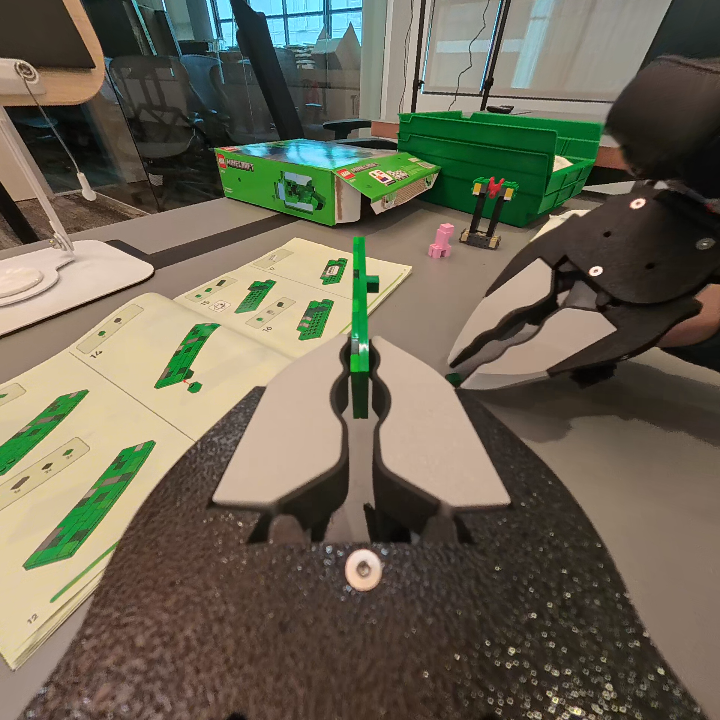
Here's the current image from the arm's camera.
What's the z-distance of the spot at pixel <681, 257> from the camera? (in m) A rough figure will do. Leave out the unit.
0.15

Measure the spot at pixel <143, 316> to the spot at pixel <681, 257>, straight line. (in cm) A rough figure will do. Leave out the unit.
36

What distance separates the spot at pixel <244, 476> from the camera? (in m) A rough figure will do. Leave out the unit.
0.07

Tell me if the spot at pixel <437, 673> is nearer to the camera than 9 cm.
Yes

